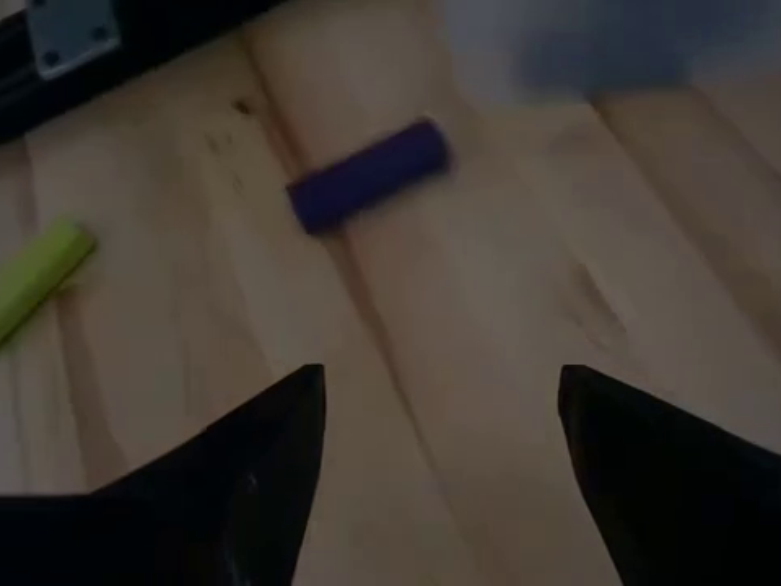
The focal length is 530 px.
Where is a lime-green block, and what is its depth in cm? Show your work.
Pixel: (54, 253)
Endpoints: (2, 267), (39, 303)
Size in the image = √((39 - 2)² + (303 - 267)²) = 52 px
True size ≈ 2.5 cm
Depth = focal length · true size / size in the image = 530 · 2.5 / 52 = 25.5 cm
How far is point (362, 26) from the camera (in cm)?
28.4
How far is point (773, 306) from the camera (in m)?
0.194
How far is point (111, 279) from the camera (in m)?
0.252
